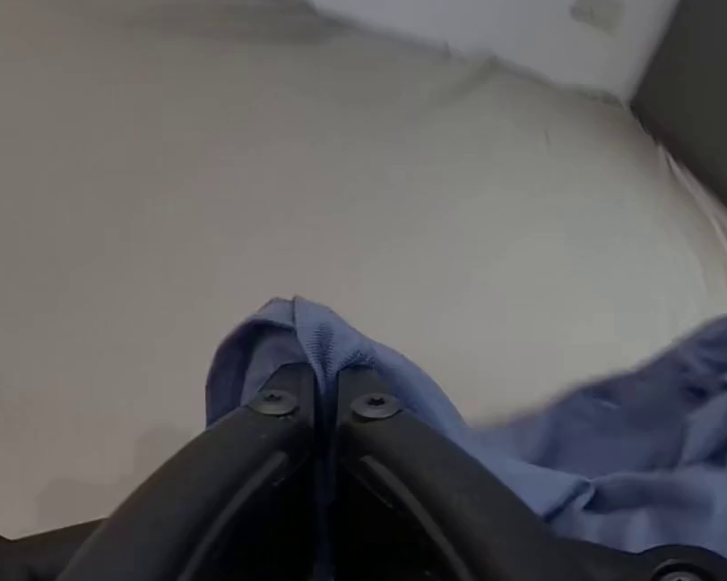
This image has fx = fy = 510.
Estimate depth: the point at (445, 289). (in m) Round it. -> The point at (445, 289) sits about 0.58 meters away.
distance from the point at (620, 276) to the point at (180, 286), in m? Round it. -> It's about 0.62 meters.
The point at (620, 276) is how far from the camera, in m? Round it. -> Roughly 0.72 meters.
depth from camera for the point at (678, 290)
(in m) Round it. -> 0.74 meters or so.
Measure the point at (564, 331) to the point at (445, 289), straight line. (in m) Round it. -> It comes to 0.16 meters.
